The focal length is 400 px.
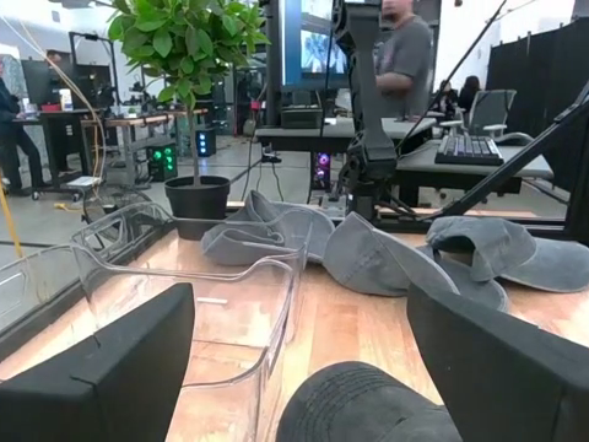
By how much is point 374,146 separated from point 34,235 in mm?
3617

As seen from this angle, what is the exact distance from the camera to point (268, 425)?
0.32m

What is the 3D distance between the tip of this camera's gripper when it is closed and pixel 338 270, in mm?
441

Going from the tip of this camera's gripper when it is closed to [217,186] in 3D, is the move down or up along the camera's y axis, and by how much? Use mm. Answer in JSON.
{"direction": "up", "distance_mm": 82}

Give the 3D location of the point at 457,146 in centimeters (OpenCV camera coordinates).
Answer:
(45.9, -21.1, 117.5)

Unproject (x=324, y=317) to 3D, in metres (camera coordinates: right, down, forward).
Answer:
(0.034, 0.113, 0.470)

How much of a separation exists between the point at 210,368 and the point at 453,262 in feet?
1.10

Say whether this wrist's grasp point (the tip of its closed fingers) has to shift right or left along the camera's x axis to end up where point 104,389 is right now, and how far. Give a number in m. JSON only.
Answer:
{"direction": "left", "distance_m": 0.029}

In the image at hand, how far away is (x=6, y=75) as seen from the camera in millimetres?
4158

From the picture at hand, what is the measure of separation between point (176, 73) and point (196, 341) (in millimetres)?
392

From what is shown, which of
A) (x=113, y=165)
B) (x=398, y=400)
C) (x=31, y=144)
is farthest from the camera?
(x=113, y=165)

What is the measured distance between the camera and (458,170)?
105.1 cm

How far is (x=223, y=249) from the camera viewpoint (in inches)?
22.90

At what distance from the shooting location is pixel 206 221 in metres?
0.70

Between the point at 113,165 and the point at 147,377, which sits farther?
the point at 113,165

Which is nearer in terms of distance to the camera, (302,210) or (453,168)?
(302,210)

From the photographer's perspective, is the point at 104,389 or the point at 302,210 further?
the point at 302,210

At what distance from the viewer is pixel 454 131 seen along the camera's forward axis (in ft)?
4.75

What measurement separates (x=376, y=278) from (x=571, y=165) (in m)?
0.46

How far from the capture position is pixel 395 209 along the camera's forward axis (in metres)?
0.82

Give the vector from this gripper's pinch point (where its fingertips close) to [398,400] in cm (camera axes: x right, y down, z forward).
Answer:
(7.1, 10.5, 17.0)

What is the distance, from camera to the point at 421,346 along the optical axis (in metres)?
0.10

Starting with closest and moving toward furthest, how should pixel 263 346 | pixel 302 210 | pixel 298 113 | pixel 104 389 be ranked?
pixel 104 389
pixel 263 346
pixel 302 210
pixel 298 113

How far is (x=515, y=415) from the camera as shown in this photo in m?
0.07

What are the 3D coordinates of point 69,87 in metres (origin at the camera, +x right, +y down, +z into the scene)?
(-2.676, -1.585, 4.495)

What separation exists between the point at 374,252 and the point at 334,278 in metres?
0.08

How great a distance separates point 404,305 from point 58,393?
485 mm
